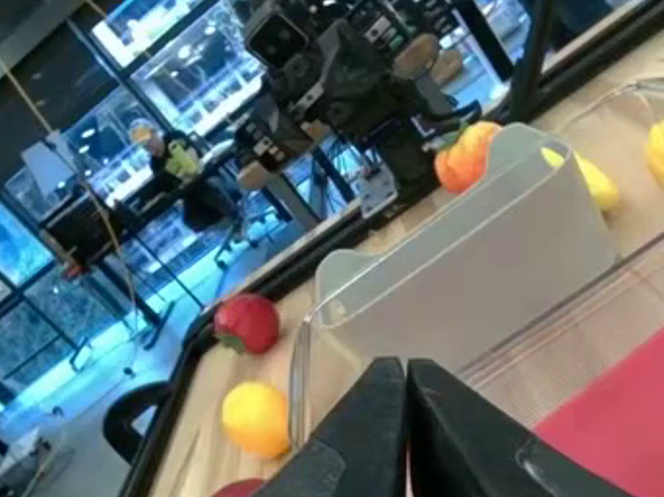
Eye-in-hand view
### Checking: how far is the red toy tomato at <246, 321> from my camera right now, in cm?
Roughly 66.0cm.

### What's the depth of the orange fruit at <254, 403> in this frame, in cm?
Roughly 47.1cm.

### Would you mind estimating how wide the red toy tomato at <246, 321> is, in cm?
Roughly 6.5cm.

### How far are the red toy tomato at <246, 321> and the orange fruit at <254, 403> from each other, in cm?
Roughly 19.9cm.

